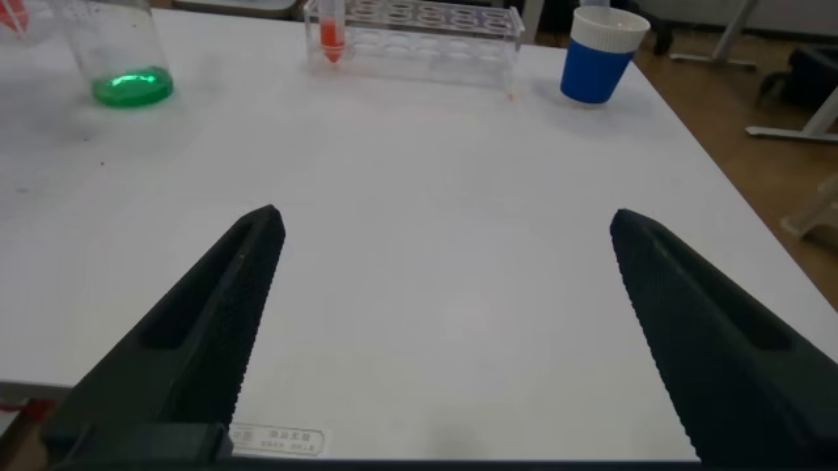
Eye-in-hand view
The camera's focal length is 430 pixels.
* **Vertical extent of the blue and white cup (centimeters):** 9.3
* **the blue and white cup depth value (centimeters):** 43.4
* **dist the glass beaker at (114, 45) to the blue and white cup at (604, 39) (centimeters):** 47.0
